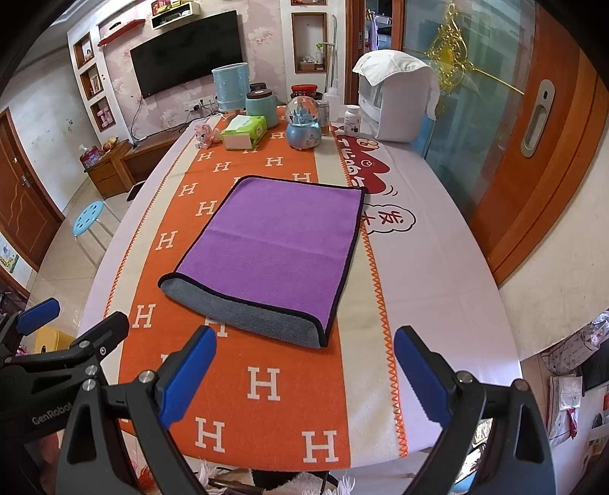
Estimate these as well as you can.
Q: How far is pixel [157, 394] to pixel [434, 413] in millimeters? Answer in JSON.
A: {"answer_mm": 106}
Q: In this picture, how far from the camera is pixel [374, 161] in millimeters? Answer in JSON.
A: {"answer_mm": 574}
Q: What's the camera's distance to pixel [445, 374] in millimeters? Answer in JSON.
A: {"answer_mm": 71}
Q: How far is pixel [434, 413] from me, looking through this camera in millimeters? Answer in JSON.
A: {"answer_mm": 66}
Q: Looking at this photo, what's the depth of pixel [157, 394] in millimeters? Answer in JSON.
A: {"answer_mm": 63}
